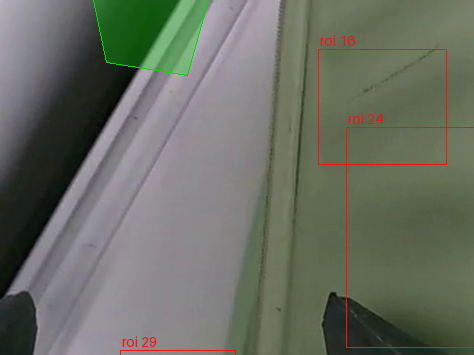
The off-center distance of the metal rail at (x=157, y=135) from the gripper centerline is 2 cm to the left.
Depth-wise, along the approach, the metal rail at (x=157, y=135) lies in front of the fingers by 20 cm.
